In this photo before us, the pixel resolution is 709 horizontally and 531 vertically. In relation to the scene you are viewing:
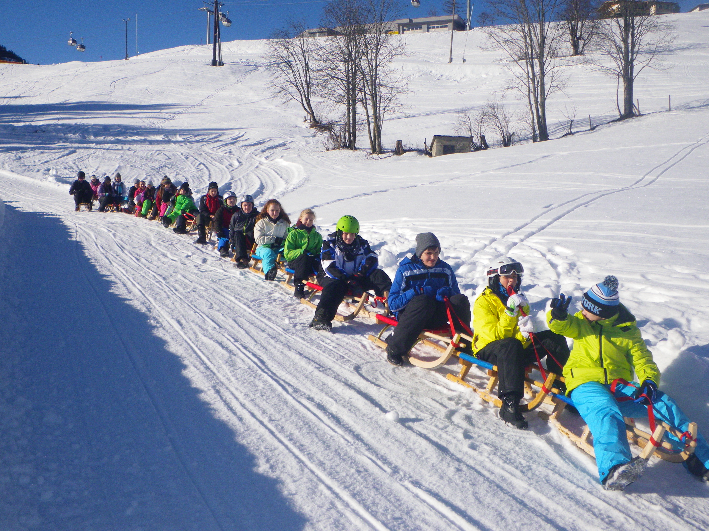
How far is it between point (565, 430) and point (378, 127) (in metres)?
22.2

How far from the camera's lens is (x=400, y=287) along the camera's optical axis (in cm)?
478

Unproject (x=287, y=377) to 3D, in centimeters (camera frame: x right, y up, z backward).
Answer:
(-56, -93, -418)

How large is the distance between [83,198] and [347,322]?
12600mm

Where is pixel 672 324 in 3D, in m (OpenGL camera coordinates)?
(2.98, -0.55, -4.76)

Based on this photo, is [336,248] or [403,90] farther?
[403,90]

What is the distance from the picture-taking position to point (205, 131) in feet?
98.0

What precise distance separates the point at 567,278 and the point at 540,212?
3.70 m

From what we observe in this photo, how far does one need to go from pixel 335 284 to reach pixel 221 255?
3776mm

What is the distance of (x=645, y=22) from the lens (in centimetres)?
2670

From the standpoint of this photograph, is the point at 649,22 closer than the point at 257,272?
No

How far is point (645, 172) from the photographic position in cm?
1270

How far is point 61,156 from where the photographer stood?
78.2 ft

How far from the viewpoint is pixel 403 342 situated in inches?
174

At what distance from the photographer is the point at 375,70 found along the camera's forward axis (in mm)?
24255

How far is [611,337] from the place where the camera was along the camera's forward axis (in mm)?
3501

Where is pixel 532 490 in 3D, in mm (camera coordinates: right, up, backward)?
(1022, -1290, -2935)

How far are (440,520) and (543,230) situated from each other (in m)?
6.50

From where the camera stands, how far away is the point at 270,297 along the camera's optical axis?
639cm

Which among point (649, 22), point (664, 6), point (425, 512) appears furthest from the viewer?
point (664, 6)

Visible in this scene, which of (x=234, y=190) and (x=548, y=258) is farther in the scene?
(x=234, y=190)

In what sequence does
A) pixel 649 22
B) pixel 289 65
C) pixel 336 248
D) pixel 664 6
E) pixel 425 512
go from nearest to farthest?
pixel 425 512 → pixel 336 248 → pixel 649 22 → pixel 289 65 → pixel 664 6

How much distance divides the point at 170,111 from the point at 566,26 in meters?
25.9
